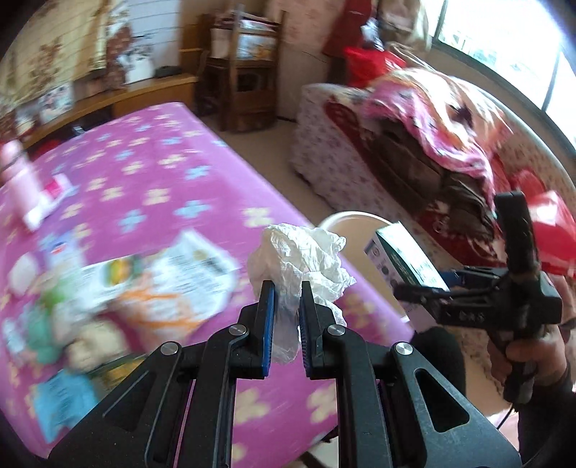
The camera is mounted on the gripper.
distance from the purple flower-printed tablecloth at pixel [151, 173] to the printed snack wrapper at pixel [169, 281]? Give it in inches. around 9.5in
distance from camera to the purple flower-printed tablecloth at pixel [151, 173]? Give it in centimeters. around 33.6cm
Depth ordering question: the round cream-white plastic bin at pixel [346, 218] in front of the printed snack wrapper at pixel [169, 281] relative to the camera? nope
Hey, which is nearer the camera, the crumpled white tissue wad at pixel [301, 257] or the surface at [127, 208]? the crumpled white tissue wad at pixel [301, 257]
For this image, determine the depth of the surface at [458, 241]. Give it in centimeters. around 52.0cm
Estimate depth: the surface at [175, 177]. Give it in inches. around 13.3in
